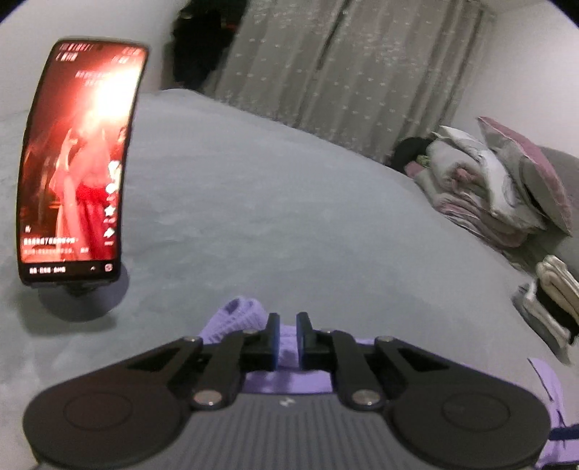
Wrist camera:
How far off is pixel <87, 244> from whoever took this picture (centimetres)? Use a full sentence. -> Along the camera's viewing axis, pixel <87, 244> is 13.7 cm out.
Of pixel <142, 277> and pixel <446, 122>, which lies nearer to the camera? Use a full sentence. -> Between pixel <142, 277> and pixel <446, 122>, the one more in the foreground is pixel <142, 277>.
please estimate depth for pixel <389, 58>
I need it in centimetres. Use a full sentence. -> In this image, the depth of pixel <389, 58> is roughly 185.9 cm.
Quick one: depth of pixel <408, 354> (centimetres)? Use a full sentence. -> The depth at pixel <408, 354> is 8.2 cm.
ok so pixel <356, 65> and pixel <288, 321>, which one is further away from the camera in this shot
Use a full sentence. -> Comparing pixel <288, 321> and pixel <356, 65>, the more distant object is pixel <356, 65>.
